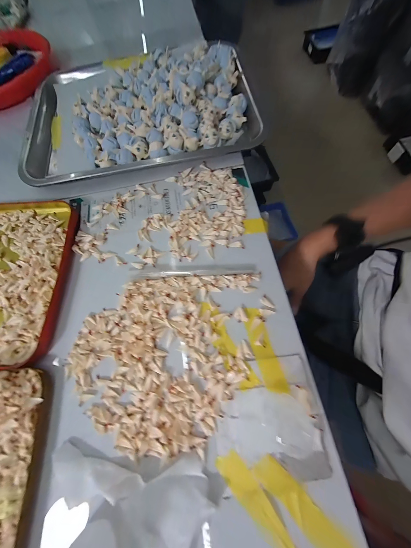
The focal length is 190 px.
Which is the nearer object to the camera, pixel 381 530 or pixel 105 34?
pixel 381 530

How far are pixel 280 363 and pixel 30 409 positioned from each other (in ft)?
0.770

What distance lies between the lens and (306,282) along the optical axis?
30.0 centimetres

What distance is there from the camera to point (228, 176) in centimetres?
26.2

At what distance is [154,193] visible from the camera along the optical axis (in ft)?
0.864

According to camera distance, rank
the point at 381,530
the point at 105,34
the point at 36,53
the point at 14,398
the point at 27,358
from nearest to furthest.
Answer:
1. the point at 14,398
2. the point at 27,358
3. the point at 381,530
4. the point at 36,53
5. the point at 105,34

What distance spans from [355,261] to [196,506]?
0.348 meters

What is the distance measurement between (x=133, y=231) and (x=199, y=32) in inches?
19.80

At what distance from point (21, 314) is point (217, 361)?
0.221m

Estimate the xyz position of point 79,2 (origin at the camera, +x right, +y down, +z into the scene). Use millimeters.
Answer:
(-343, -742, 527)

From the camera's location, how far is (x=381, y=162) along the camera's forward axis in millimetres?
1122

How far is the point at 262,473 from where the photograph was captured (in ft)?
0.516

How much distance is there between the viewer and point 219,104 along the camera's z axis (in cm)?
28.2

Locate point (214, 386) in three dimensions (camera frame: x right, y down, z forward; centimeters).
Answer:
(0.8, 10.4, 17.9)

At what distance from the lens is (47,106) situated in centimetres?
31.8

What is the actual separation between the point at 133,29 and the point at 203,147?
1.971 feet

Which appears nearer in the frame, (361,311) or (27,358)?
(27,358)

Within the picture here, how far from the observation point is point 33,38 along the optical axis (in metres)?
0.377

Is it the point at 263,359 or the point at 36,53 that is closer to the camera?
the point at 263,359

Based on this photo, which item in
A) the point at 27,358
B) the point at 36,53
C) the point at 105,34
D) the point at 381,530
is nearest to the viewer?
the point at 27,358

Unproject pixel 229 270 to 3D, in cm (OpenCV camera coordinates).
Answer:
(2.7, -0.4, 21.6)

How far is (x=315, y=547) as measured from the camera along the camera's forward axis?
144 millimetres

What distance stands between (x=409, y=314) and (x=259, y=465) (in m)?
0.236
